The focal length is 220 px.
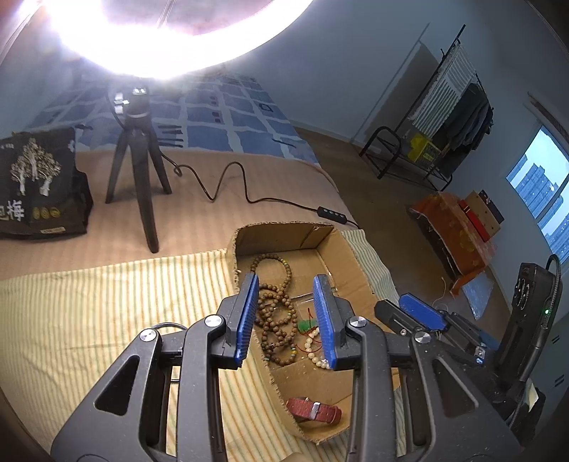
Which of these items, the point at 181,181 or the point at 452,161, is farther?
the point at 452,161

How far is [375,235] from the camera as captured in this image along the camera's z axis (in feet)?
3.630

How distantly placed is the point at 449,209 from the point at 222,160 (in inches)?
58.54

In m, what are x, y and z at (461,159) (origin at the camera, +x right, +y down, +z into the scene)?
(1.886, -0.695, 1.707)

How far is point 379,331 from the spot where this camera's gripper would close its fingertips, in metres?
0.071

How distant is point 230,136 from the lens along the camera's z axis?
0.544 metres

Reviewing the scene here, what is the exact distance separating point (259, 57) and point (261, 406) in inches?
63.79

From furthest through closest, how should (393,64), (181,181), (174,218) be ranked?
(393,64), (181,181), (174,218)

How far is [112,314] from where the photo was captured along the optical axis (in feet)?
0.577

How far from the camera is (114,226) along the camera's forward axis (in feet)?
0.813

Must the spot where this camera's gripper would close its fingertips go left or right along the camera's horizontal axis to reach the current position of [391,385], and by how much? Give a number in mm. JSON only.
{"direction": "right", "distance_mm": 31}

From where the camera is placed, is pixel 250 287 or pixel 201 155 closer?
pixel 250 287

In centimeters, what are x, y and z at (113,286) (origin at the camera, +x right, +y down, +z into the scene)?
(-20.6, 7.5, 19.6)

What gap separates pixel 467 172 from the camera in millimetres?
2022

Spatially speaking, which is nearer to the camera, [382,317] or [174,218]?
[382,317]

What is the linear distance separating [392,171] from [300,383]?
211.5 cm

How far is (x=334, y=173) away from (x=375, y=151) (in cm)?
107.0

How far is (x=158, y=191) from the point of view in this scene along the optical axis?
324 mm

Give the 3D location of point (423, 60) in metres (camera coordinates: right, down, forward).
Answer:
(1.309, -1.555, 1.315)

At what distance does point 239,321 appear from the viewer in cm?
8.1

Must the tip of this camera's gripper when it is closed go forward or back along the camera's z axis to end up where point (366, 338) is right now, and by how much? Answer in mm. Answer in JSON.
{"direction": "back", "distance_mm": 63}

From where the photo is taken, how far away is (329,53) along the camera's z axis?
47.90 inches

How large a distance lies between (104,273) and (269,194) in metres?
0.324

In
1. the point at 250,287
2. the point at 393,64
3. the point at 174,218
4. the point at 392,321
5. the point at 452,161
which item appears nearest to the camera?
the point at 250,287

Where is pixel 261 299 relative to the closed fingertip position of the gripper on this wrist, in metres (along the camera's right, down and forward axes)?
(-0.029, 0.059, 0.134)

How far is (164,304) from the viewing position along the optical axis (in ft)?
0.710

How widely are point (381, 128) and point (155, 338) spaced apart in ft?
6.416
